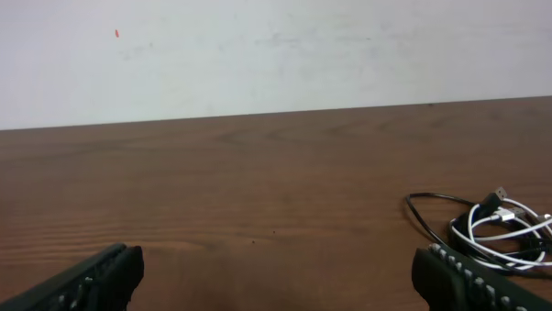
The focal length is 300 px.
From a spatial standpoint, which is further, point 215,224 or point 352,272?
point 215,224

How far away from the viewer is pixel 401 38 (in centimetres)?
56.0

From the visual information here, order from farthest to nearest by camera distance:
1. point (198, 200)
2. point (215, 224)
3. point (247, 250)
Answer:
1. point (198, 200)
2. point (215, 224)
3. point (247, 250)

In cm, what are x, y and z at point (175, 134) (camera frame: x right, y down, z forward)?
(-18.2, -3.8, 54.3)

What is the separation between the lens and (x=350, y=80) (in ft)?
1.940

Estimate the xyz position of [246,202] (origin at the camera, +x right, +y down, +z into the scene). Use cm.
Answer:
(-3.7, 5.9, 37.7)

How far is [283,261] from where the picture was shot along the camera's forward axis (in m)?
0.297

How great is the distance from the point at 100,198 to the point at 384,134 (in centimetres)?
45.2

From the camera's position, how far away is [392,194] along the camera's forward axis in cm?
38.1

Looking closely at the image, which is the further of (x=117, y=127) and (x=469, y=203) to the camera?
(x=117, y=127)

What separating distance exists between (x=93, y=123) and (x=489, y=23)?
0.795 meters

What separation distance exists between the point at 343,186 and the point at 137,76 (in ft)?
1.385

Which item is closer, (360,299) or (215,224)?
(360,299)

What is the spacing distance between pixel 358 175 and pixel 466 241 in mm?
160

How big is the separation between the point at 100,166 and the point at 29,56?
0.254 metres

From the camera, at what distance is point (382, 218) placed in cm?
34.4

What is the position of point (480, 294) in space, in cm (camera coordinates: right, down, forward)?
(4.5, 3.1, 6.4)

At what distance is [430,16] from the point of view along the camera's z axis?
546mm

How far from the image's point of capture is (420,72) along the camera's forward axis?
59.8 centimetres

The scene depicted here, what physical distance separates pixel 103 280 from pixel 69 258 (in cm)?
30.1

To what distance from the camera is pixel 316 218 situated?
347mm

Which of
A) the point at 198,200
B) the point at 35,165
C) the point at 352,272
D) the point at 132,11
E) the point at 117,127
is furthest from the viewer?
the point at 117,127

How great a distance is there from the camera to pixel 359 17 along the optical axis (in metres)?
0.533
